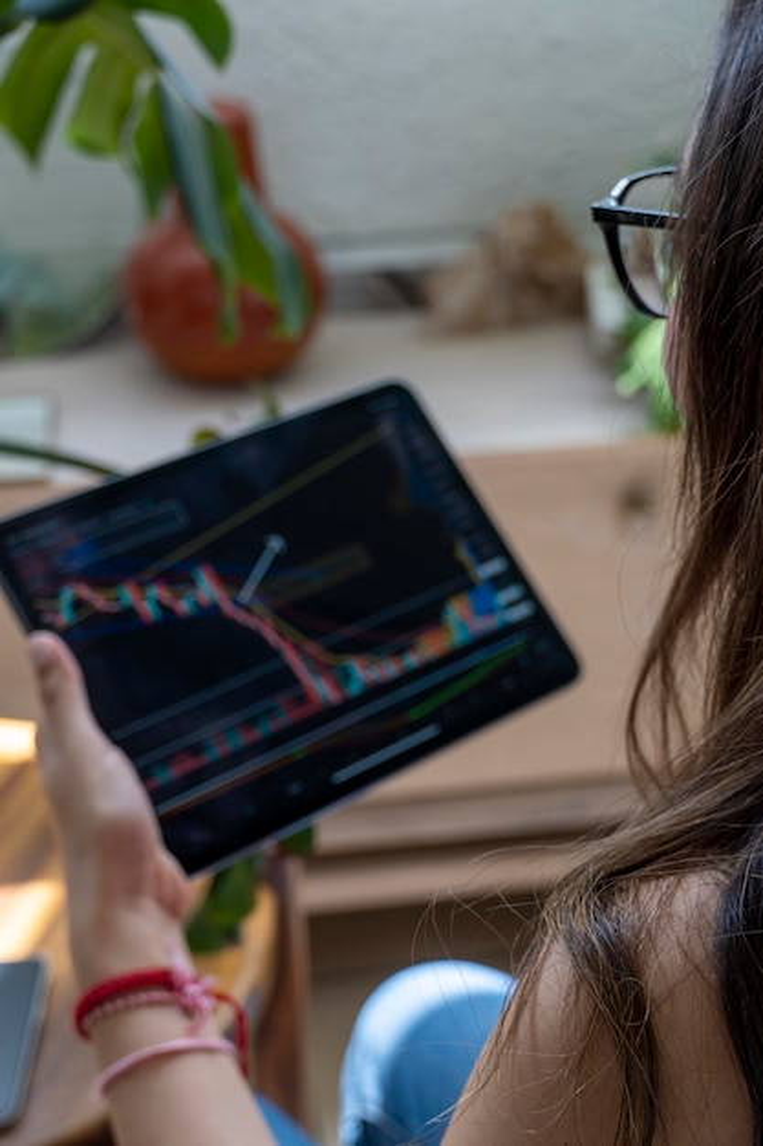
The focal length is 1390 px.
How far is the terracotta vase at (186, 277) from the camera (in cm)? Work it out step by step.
Edge pixels: (223, 100), (223, 384)
Actual size ≈ 28.2 cm
Size in pixels = 384 − 100 = 284 px
Depth = focal length × actual size / size in pixels = 1390 × 28.2 / 284 = 138.0 cm
